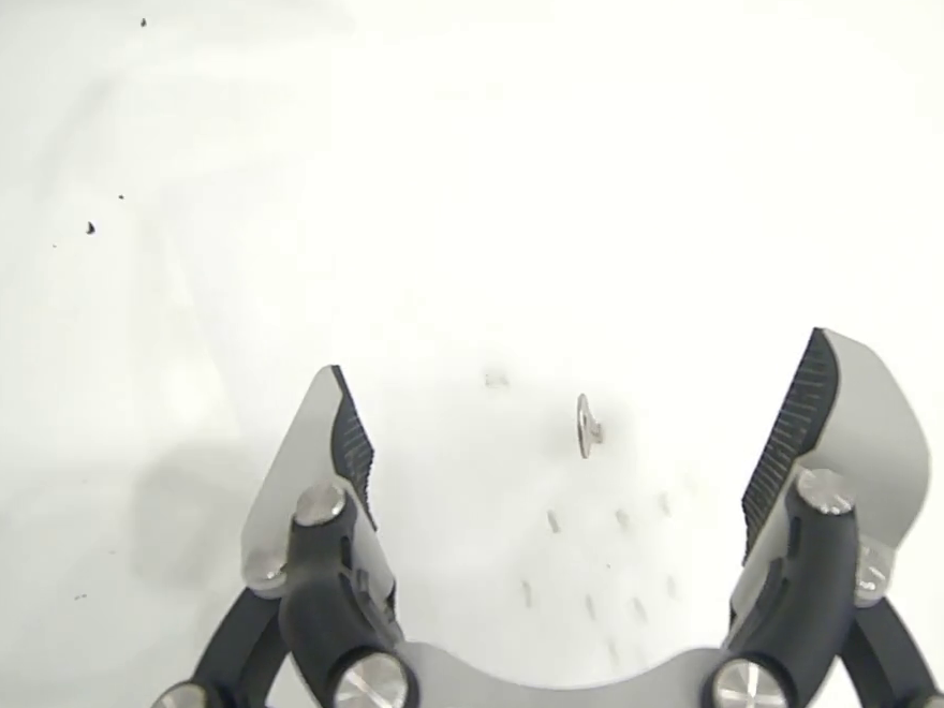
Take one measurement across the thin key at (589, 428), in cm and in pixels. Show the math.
Actual span ≈ 1.9 cm
Endpoints: (587, 398), (591, 452)
Span in pixels = √((591 − 587)² + (452 − 398)²) = 54 px
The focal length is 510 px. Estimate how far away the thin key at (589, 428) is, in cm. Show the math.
Depth = focal length × actual span / span in pixels = 510 × 1.9 / 54 = 17.9 cm
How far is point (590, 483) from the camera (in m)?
0.177
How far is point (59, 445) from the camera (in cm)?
13.8
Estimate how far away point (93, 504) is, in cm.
13.8
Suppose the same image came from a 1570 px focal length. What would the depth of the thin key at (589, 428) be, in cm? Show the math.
Depth = focal length × actual span / span in pixels = 1570 × 1.9 / 54 = 55.2 cm
